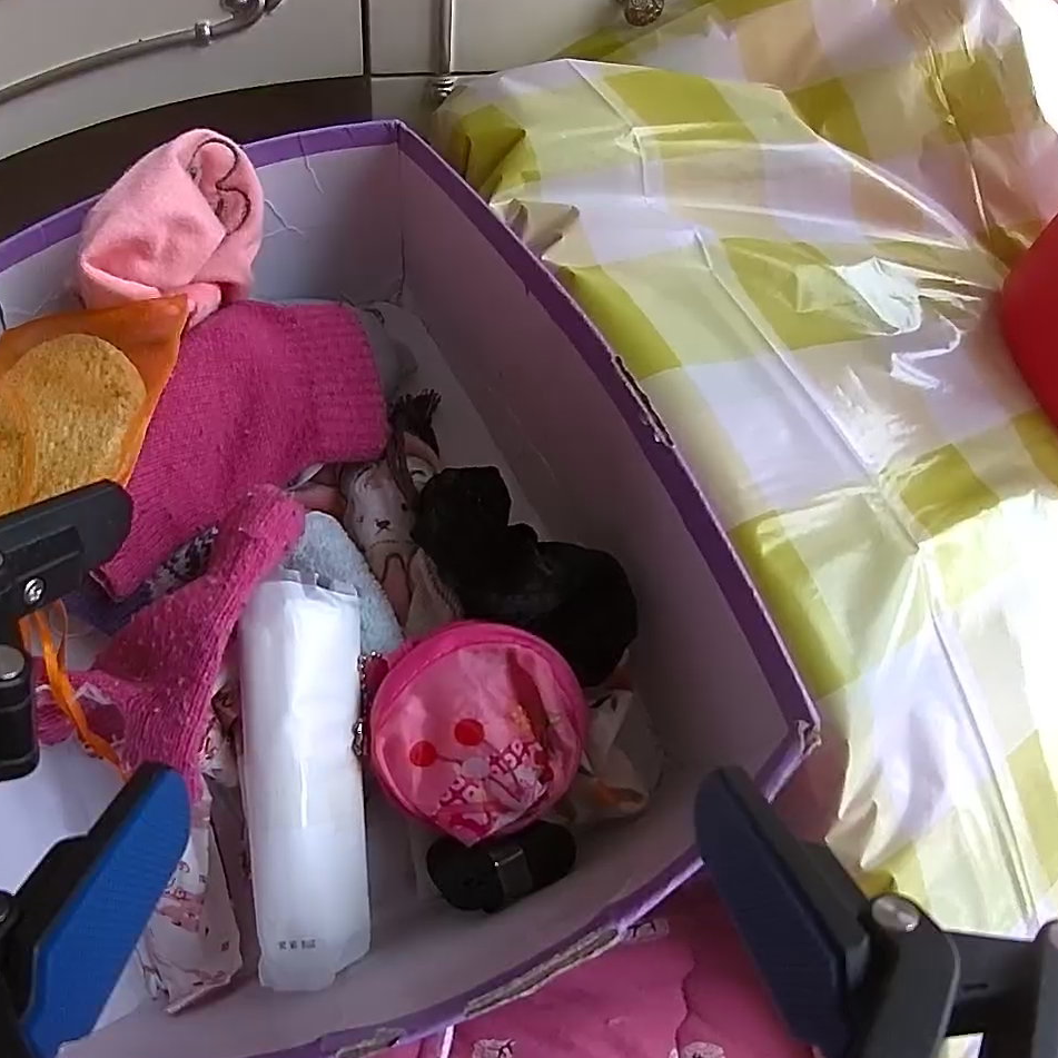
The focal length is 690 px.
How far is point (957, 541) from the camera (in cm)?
19.0
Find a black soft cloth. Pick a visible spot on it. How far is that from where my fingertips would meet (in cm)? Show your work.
Where the fingertips would meet: pixel (449, 764), depth ~ 12.9 cm
Black soft cloth: pixel (566, 593), depth ~ 22.1 cm
Ahead = object depth - fingertip depth = 22.1 - 12.9 = 9.2 cm
Right of the fingertips ~ 3.9 cm
Down from the fingertips ~ -3.1 cm
Total distance = sqrt(ahead**2 + right**2 + down**2) = sqrt(9.2**2 + 3.9**2 + (-3.1)**2) = 10.5 cm
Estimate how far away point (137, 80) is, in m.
0.27
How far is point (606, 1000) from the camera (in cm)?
18.6
